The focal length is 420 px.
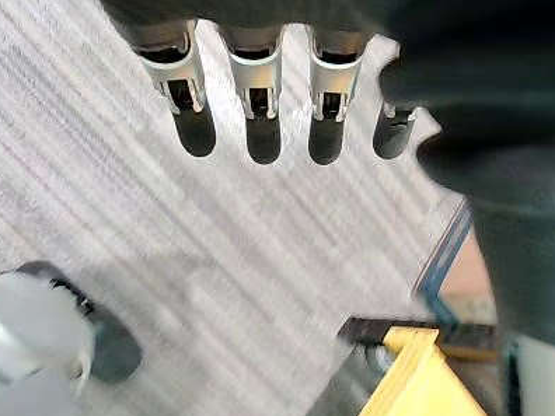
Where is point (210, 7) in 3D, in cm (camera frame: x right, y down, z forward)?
(-1.3, -4.1, 9.0)

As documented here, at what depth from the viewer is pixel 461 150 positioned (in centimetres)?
5.9

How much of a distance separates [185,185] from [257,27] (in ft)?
1.857

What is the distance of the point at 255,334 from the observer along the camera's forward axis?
2.134ft

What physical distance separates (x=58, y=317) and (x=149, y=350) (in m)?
0.315

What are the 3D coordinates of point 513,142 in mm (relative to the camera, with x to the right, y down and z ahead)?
(30, -8, 52)

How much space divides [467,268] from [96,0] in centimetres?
72.1

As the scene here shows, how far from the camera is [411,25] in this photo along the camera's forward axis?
0.193 feet

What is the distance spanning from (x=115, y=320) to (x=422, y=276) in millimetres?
552

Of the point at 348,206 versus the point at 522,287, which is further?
the point at 348,206

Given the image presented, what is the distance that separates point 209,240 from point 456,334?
14.63 inches

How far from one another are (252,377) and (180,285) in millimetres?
180

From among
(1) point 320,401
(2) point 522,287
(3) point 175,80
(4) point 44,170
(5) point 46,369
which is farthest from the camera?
(1) point 320,401

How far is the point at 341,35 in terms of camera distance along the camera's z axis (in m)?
0.124

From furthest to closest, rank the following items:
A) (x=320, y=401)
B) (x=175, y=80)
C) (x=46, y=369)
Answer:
(x=320, y=401) > (x=46, y=369) > (x=175, y=80)

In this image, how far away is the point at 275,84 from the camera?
164 millimetres

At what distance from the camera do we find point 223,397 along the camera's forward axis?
612 millimetres

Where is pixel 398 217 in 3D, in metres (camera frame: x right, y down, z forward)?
(0.242, 0.021, 0.827)

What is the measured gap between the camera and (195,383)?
1.967 ft

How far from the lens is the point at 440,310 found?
743 mm

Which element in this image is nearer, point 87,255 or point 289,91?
point 87,255

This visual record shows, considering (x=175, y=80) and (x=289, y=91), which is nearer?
(x=175, y=80)

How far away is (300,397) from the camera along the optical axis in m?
0.662
